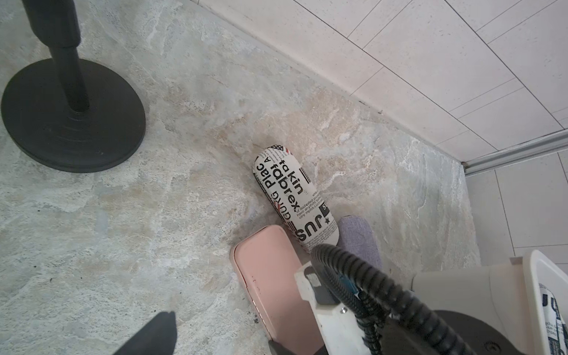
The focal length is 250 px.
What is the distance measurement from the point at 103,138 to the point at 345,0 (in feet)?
1.205

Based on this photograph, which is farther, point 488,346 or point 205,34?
point 205,34

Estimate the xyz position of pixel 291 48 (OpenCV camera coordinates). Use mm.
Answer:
(12, -215, 442)

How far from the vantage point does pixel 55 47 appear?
0.165 meters

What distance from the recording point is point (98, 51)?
0.276 metres

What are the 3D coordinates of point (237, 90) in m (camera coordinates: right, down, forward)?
(-0.068, -0.119, 0.359)

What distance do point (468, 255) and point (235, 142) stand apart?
0.582 metres

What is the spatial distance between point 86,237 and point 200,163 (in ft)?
0.425

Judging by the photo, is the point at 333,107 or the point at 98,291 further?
the point at 333,107

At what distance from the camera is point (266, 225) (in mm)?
324

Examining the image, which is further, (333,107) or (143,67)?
(333,107)

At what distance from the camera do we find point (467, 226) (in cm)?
60.3

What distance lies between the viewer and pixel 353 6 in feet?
1.241

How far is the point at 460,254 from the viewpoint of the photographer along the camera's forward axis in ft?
1.810

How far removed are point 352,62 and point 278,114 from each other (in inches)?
7.39

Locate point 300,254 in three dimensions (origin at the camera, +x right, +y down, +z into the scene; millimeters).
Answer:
(22, 99, 338)

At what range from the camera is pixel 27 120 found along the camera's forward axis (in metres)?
0.218

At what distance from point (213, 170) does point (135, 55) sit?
158 mm

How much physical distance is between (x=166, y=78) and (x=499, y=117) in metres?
0.657

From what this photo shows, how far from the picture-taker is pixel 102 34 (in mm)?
283

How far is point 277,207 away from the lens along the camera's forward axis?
0.319m

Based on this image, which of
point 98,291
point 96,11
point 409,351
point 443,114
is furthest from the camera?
point 443,114

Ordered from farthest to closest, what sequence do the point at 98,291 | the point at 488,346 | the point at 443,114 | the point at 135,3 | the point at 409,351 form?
the point at 443,114 → the point at 135,3 → the point at 98,291 → the point at 488,346 → the point at 409,351
